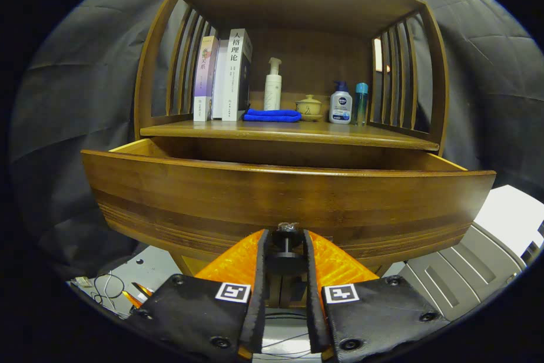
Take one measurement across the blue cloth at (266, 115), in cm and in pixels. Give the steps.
Real size ≈ 12.9 cm
Opposite edges: (244, 115), (301, 116)
Apparent size = √((301 - 244)² + (116 - 115)²) = 57 px
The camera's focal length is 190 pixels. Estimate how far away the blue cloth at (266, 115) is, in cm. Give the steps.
Depth = focal length × real size / apparent size = 190 × 12.9 / 57 = 43.0 cm
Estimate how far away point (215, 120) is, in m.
0.403
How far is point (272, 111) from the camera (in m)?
0.429
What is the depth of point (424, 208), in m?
0.147
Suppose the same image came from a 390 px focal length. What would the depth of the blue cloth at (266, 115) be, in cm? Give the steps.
Depth = focal length × real size / apparent size = 390 × 12.9 / 57 = 88.3 cm
